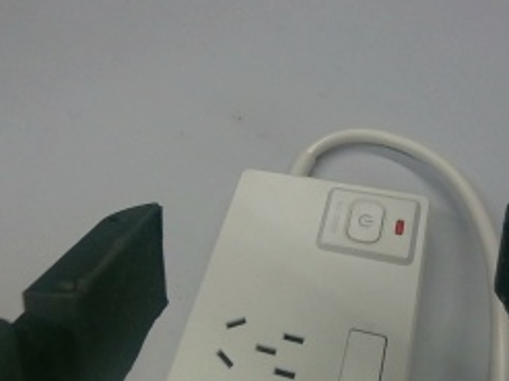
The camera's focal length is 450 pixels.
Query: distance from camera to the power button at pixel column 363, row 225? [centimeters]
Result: About 18.0 cm from the camera.
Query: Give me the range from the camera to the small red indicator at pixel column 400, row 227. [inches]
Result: 7.0 in.
